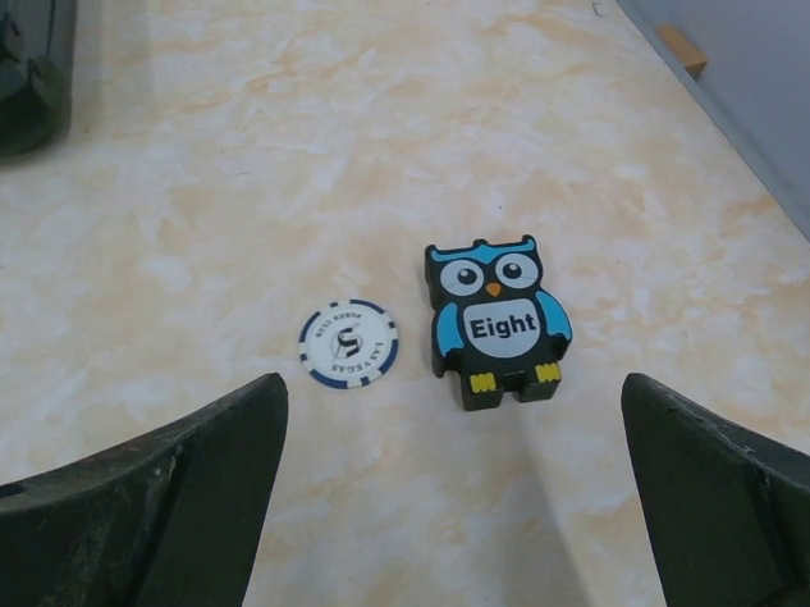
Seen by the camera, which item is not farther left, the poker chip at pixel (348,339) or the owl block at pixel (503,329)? The owl block.
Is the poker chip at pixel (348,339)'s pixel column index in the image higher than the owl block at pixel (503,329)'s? No.
